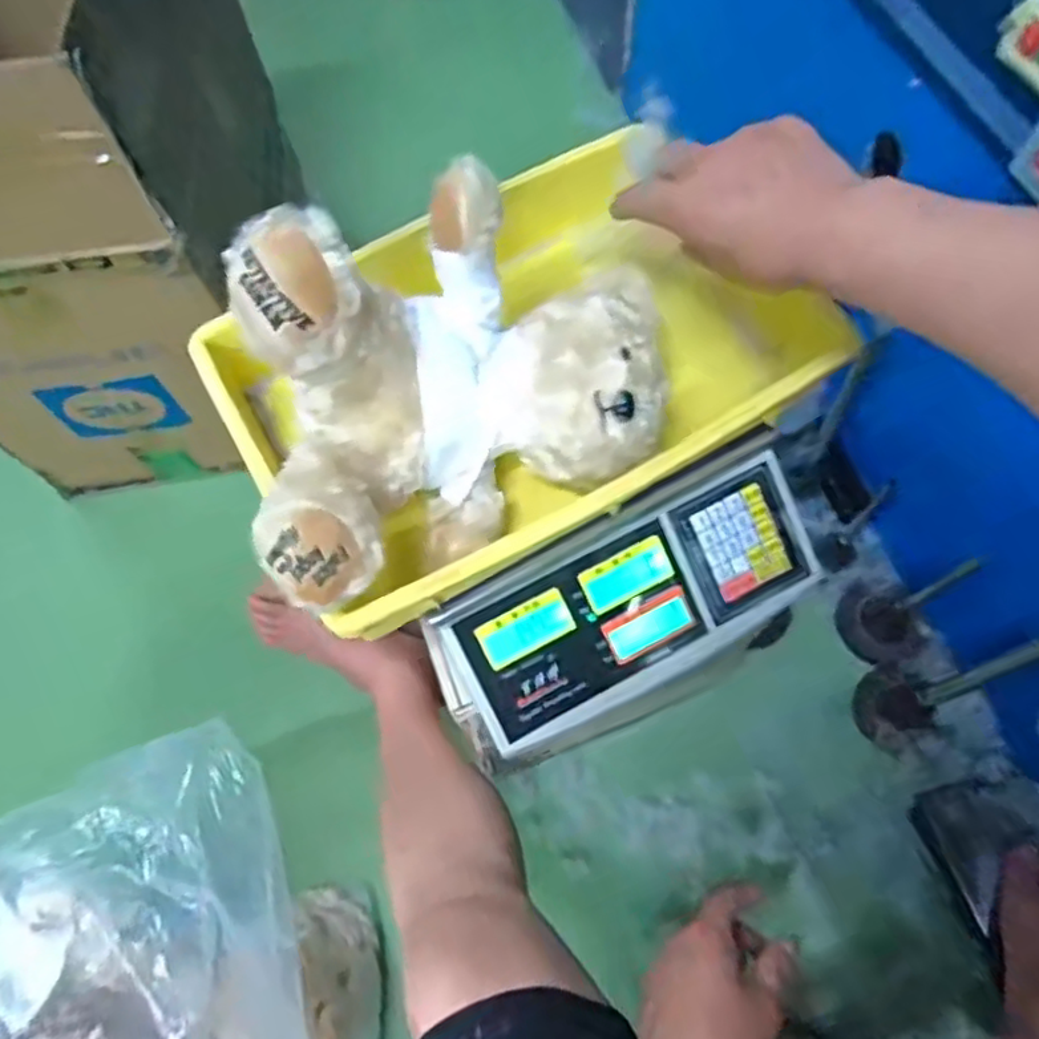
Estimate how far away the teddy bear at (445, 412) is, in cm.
38.8
